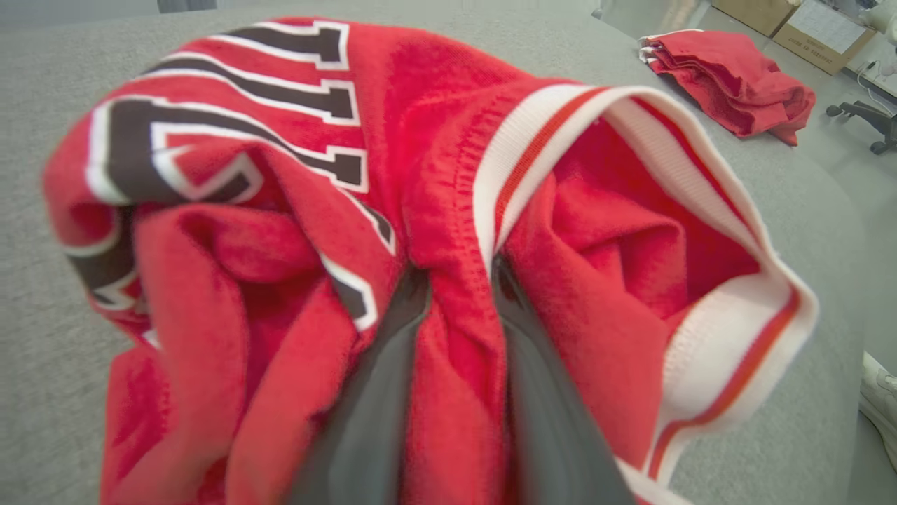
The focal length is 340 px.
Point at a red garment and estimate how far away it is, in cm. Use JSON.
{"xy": [752, 97], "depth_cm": 27.4}
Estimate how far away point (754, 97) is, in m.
0.273
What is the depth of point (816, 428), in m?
0.142
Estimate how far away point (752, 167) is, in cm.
26.1
